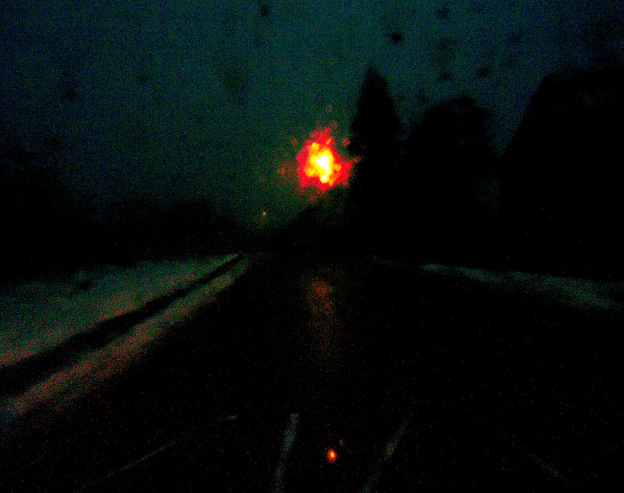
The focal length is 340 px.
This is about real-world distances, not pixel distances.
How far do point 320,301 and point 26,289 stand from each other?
1947 cm

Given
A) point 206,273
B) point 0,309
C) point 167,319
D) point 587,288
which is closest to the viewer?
point 167,319

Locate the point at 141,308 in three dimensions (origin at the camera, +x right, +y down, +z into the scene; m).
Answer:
(-3.97, 1.42, 7.79)

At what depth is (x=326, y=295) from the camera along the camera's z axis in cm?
992

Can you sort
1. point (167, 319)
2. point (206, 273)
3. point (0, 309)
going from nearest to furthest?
point (167, 319), point (0, 309), point (206, 273)

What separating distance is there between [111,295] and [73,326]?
4967 mm

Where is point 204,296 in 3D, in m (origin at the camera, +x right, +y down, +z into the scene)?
(-2.96, 1.32, 9.19)

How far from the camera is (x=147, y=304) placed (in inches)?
328

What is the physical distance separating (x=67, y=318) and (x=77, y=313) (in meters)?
0.74

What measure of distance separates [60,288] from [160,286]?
11.0m

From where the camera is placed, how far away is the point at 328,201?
52509mm

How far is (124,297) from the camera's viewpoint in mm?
9088

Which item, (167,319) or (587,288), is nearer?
(167,319)

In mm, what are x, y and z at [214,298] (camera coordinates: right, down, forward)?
(-2625, 1359, 9033)

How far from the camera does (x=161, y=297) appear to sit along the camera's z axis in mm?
9244

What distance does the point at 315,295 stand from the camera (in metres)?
9.83

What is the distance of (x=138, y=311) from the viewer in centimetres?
756

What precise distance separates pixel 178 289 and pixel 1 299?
1080 cm

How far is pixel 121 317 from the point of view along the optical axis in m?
6.90

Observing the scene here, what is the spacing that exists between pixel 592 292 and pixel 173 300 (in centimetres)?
984

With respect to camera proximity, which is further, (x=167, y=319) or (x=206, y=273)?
(x=206, y=273)

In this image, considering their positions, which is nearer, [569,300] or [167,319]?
[167,319]

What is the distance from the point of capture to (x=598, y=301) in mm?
7066
